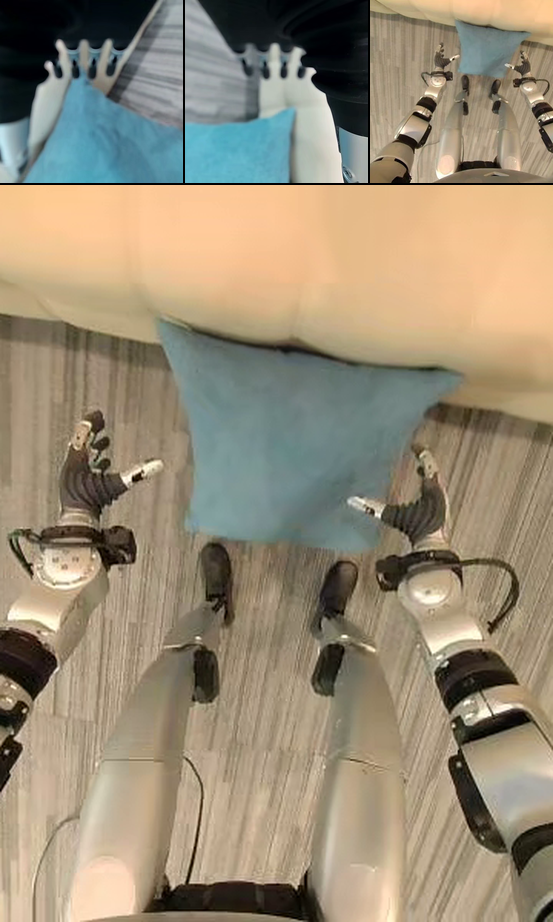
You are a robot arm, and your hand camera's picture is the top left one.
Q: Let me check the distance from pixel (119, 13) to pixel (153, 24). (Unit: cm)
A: About 71.1 cm, straight-line.
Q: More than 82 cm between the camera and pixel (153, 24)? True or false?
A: false
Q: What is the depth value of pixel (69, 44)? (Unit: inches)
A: 4.1 in or so.
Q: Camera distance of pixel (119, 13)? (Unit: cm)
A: Maybe 6.7 cm.
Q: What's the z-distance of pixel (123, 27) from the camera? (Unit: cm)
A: I'd say 7.7 cm.
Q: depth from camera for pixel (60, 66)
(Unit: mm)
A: About 122 mm.
